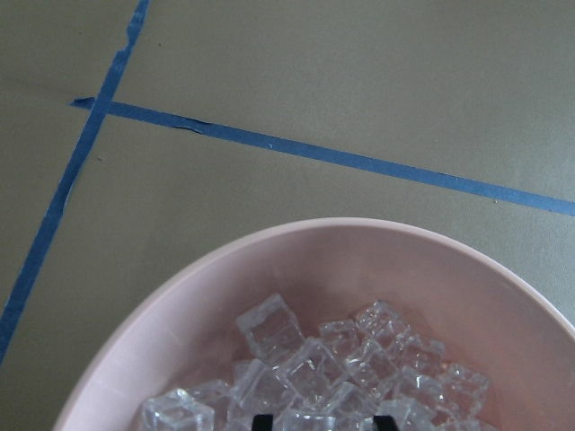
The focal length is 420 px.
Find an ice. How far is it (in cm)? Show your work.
Pixel: (270, 327)
Edge pixels: (256, 306), (288, 357)
Apparent size = sqrt((288 - 256)^2 + (357 - 306)^2) = 60 px
Physical size: about 2.8 cm
Distance from the camera = focal length * physical size / apparent size = 420 * 2.8 / 60 = 19.6 cm
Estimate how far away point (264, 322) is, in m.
0.197
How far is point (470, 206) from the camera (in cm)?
27.8
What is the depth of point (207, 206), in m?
0.257
